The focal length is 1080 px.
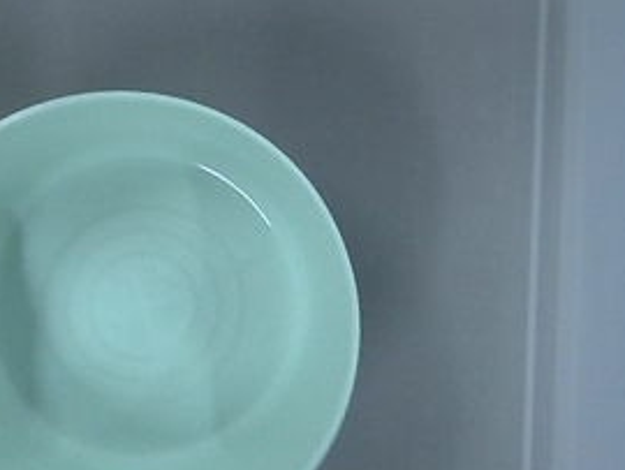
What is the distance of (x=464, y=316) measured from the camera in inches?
12.40

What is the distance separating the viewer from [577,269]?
0.307 metres

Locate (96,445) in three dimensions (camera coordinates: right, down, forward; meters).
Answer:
(-0.061, 0.059, 0.312)

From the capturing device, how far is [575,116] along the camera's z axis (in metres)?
0.305

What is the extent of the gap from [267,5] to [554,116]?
8.9cm

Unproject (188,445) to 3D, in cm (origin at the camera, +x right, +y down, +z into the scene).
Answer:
(-3.5, 6.0, 31.4)

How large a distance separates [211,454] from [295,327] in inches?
1.67

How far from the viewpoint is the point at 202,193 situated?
310 millimetres

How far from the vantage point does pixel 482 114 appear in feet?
1.020

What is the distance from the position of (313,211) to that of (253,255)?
43mm

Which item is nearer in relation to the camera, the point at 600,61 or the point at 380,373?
the point at 600,61

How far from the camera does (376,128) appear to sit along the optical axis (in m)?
0.311

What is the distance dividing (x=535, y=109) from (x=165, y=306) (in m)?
0.121

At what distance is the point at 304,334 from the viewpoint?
303 millimetres

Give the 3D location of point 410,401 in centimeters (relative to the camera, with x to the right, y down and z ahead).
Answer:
(2.8, 4.8, 31.7)

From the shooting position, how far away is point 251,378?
0.312m

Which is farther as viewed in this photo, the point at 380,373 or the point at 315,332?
the point at 380,373

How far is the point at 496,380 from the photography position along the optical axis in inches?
12.45

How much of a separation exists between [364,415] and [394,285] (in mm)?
38

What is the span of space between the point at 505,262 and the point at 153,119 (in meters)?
0.110
